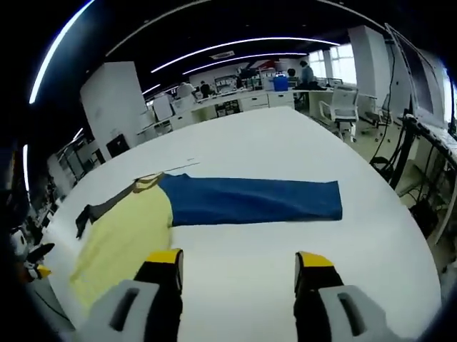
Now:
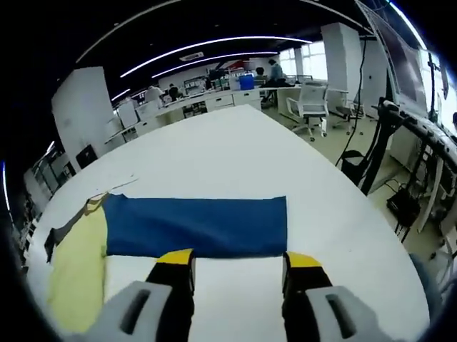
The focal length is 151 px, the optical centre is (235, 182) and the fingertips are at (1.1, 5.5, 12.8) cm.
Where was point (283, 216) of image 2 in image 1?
[337, 196]
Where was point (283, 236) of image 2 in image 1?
[339, 210]
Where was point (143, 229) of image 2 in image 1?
[215, 202]
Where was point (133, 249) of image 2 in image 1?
[206, 219]
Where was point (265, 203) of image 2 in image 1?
[320, 185]
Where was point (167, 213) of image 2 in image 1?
[237, 189]
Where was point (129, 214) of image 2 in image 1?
[195, 191]
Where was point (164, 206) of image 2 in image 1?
[233, 184]
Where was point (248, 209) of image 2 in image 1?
[308, 188]
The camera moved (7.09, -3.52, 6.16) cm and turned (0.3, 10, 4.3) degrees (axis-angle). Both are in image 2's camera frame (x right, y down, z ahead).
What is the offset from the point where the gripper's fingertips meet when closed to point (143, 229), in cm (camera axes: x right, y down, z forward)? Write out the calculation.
In image 1: (215, 202)
Lens distortion: too large to triangulate
Depth by eye ≈ 21.3 cm
Right of the camera ≈ -15.6 cm
Down from the camera ≈ 8.1 cm
From the fingertips = (right, down, depth) - fingertips = (-15.6, 8.1, 21.3) - (1.1, 5.5, 12.8) = (-16.7, 2.6, 8.5) cm
Would closing now pinch that exact spot? no
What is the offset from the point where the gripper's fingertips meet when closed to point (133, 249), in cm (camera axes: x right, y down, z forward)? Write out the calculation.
In image 1: (206, 219)
Lens distortion: too large to triangulate
Depth by eye ≈ 18.4 cm
Right of the camera ≈ -16.4 cm
Down from the camera ≈ 10.7 cm
From the fingertips = (right, down, depth) - fingertips = (-16.4, 10.7, 18.4) - (1.1, 5.5, 12.8) = (-17.5, 5.2, 5.6) cm
Would closing now pinch that exact spot? no
